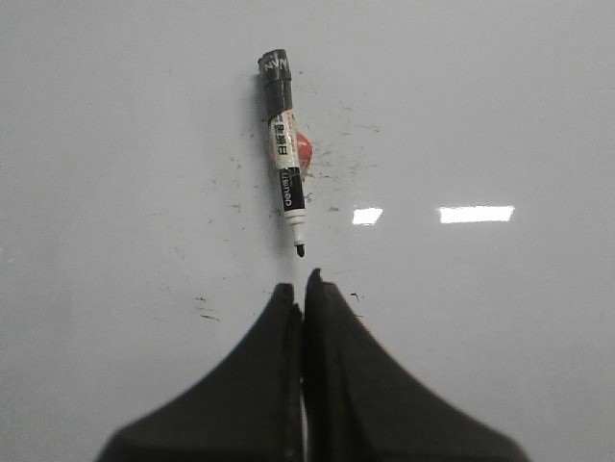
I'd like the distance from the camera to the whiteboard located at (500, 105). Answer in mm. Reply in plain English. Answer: The range from the camera to the whiteboard located at (500, 105) is 344 millimeters.
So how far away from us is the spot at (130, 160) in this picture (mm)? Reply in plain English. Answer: The range from the camera to the spot at (130, 160) is 339 millimeters.
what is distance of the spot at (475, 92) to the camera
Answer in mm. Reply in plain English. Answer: The z-distance from the camera to the spot at (475, 92) is 345 millimeters.
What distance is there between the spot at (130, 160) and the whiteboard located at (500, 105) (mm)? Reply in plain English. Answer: As the crow flies, the spot at (130, 160) to the whiteboard located at (500, 105) is 270 millimeters.
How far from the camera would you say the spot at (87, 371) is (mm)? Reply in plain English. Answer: The range from the camera to the spot at (87, 371) is 322 millimeters.
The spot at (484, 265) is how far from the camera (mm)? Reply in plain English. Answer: Along the camera's viewing axis, the spot at (484, 265) is 334 millimeters out.
